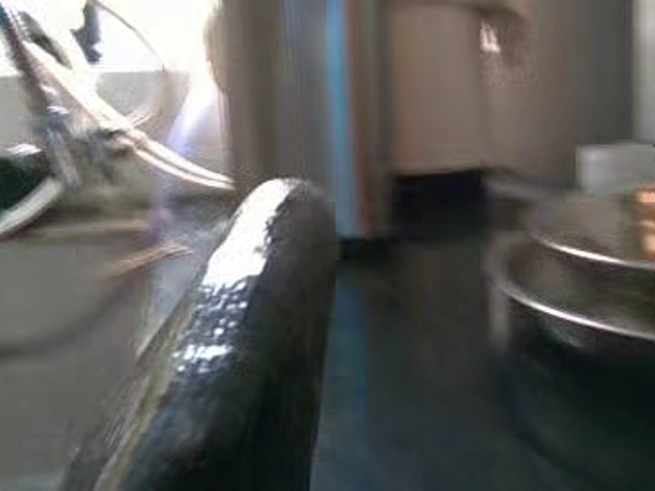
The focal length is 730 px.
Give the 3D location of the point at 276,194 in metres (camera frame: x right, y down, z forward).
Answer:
(-0.006, -0.007, 0.094)

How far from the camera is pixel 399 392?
29.2 centimetres

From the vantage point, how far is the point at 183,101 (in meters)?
0.592

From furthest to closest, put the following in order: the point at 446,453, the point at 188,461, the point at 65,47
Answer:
the point at 65,47
the point at 446,453
the point at 188,461

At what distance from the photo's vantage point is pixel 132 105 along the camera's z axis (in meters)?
0.677

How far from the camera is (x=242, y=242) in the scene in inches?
3.16

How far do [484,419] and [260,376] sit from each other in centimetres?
21.9

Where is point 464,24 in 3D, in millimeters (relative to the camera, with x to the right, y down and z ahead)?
(112, -182, 568)

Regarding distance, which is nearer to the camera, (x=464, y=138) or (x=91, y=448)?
(x=91, y=448)

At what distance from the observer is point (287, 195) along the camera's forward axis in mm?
93

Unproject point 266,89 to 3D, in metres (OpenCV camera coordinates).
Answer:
(-0.039, -0.100, 0.461)

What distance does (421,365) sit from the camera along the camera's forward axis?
0.313 m

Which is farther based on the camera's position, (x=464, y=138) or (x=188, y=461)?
(x=464, y=138)

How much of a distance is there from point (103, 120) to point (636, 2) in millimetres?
465

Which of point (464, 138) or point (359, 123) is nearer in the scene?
point (359, 123)

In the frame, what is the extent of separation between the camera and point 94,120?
557 mm

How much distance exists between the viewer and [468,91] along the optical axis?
22.98 inches

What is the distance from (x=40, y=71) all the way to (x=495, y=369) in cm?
38.1

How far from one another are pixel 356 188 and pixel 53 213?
0.308m

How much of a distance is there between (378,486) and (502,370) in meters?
0.088

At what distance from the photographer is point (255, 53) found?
45.8cm

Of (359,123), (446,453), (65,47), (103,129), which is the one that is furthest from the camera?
(65,47)

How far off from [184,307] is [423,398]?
22.6 centimetres
